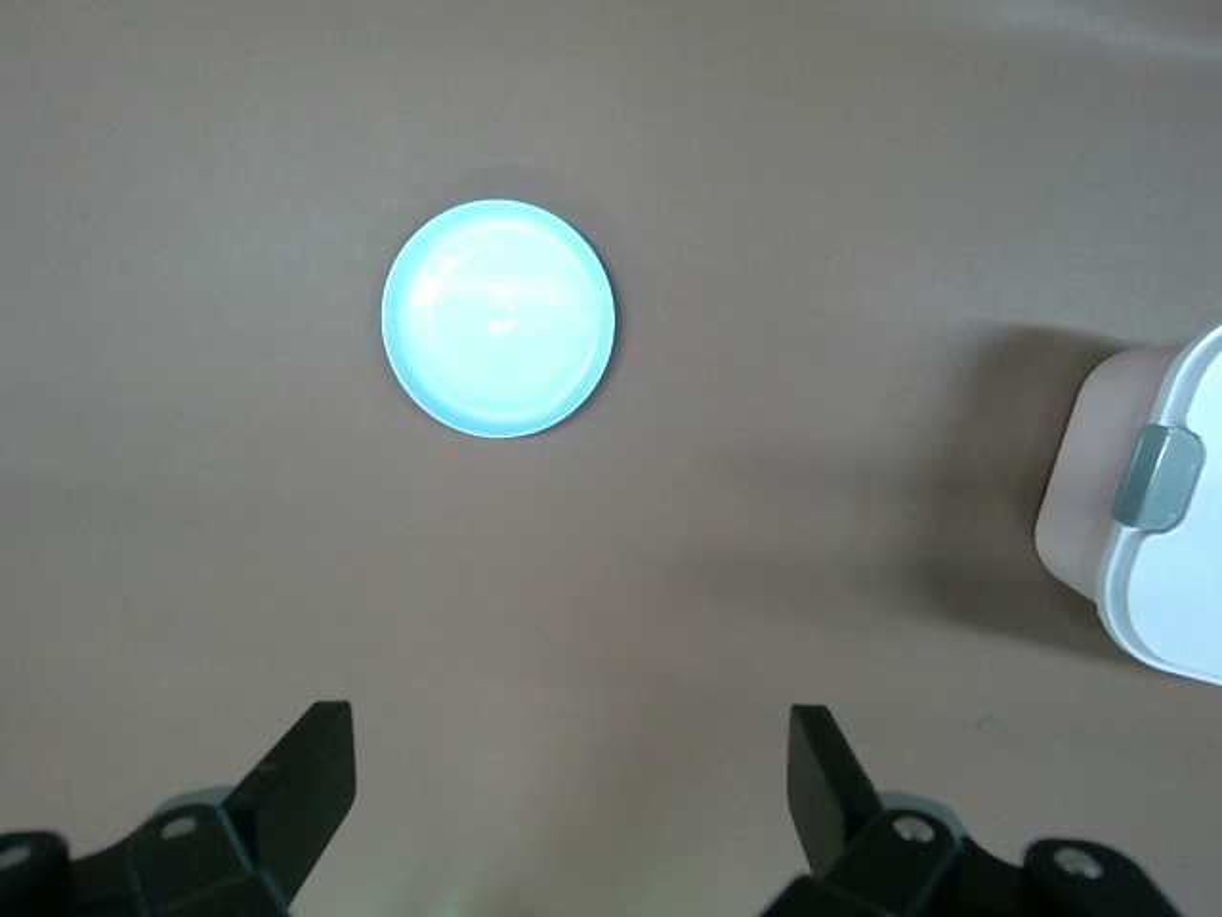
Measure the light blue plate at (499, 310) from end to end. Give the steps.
Actual span ≈ 18.4 cm
Edges: (498, 201), (498, 436)
Span in pixels = 436 − 201 = 235 px
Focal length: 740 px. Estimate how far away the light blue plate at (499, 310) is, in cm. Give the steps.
Depth = focal length × actual span ÷ span in pixels = 740 × 18.4 ÷ 235 = 57.9 cm
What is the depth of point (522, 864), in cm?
67.1
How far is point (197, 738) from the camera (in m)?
0.66
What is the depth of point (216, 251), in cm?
59.6
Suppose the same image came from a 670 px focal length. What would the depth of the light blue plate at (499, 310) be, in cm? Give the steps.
Depth = focal length × actual span ÷ span in pixels = 670 × 18.4 ÷ 235 = 52.5 cm
